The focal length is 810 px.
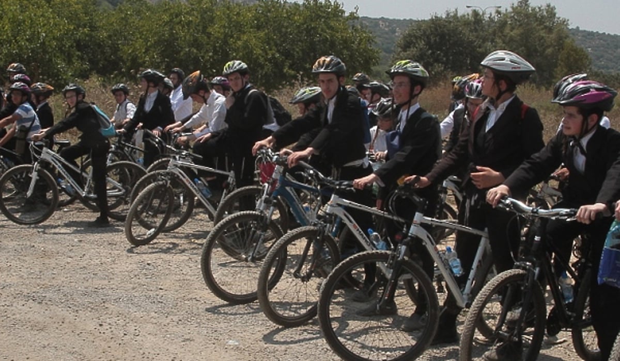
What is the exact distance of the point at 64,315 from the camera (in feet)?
20.8

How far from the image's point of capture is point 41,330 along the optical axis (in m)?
6.00

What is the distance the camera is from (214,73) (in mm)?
26688

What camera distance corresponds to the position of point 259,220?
22.1ft

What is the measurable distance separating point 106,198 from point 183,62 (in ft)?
56.4

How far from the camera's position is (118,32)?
38.2 metres

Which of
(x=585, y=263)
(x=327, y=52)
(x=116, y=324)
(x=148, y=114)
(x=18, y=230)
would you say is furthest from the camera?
(x=327, y=52)

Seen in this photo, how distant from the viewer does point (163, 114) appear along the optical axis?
1135cm

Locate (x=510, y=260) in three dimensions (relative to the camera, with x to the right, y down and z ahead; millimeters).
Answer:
(1339, 534, 5426)

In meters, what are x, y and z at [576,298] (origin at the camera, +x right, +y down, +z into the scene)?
(1.67, 0.74, 5.09)

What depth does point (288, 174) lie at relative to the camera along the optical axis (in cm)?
717

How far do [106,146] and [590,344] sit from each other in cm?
638

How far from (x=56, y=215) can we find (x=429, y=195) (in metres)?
6.13

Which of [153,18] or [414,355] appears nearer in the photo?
[414,355]

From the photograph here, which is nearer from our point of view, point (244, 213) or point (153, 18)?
point (244, 213)

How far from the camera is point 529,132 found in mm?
5246

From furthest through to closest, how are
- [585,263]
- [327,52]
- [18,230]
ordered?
[327,52], [18,230], [585,263]

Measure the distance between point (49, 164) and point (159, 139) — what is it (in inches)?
55.3

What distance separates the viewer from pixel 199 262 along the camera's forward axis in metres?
8.19

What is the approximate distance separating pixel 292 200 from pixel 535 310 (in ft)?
8.79

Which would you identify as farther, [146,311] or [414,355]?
[146,311]

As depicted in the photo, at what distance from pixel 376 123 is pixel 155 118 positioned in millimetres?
3379

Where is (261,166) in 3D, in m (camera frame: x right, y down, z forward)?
(-0.43, -0.13, 7.27)
